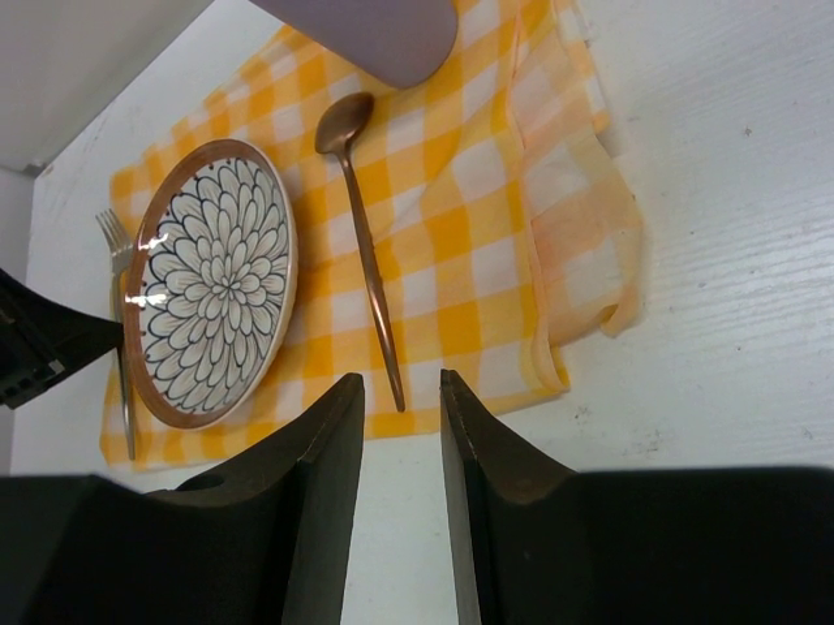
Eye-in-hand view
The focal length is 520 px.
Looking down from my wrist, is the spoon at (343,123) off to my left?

yep

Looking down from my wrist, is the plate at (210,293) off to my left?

yep

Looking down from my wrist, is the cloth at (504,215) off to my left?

nope

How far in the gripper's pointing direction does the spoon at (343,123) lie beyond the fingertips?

The spoon at (343,123): 219 millimeters.

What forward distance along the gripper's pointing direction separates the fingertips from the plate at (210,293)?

Around 187 millimeters forward.

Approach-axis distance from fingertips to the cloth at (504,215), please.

112 millimeters from the fingertips.

